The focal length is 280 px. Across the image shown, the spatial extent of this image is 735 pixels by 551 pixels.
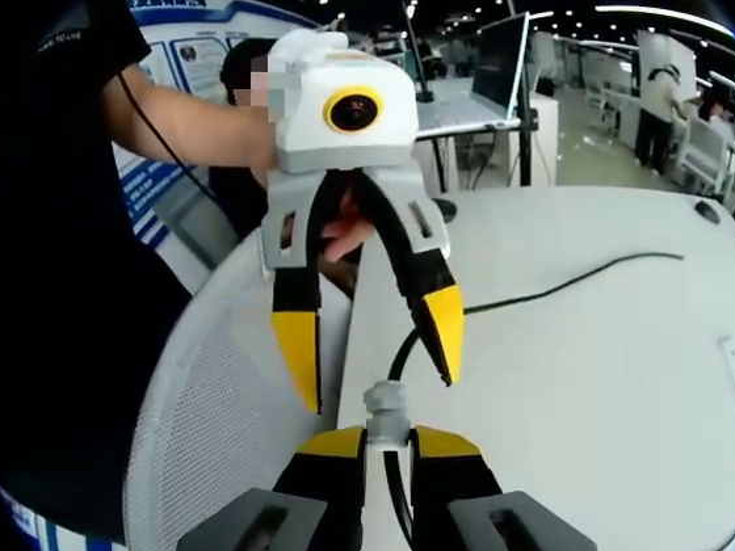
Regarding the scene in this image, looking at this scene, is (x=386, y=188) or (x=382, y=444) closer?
(x=382, y=444)

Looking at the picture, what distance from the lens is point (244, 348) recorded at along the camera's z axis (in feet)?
0.874

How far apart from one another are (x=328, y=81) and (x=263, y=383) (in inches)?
10.76

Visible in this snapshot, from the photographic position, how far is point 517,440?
19.9 centimetres

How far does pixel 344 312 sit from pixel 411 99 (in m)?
0.302

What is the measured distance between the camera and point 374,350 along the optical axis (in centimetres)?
32.0

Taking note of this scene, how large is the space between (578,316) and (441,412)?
0.688 feet

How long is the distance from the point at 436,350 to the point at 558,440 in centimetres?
19.7

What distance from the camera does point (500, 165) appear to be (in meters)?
1.913

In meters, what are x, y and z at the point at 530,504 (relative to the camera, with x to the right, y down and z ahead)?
(0.040, 0.056, 0.041)

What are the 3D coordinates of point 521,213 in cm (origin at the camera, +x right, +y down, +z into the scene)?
(27.9, -11.8, 44.2)

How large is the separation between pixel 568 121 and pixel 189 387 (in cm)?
473.9

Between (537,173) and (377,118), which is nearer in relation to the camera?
(377,118)

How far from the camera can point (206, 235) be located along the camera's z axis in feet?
2.404

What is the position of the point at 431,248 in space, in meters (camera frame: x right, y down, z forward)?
(0.032, -0.014, 0.138)

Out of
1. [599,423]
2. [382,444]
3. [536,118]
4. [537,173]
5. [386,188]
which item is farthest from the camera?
[537,173]

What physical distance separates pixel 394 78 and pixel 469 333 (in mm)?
276

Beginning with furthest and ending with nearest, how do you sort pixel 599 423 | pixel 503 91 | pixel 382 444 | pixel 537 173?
1. pixel 537 173
2. pixel 503 91
3. pixel 599 423
4. pixel 382 444

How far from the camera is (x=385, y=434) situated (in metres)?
0.098

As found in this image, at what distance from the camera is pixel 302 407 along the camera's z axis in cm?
27.8

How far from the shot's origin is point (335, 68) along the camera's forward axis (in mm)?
97

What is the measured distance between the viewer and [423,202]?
0.149 metres

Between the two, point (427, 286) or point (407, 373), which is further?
point (407, 373)
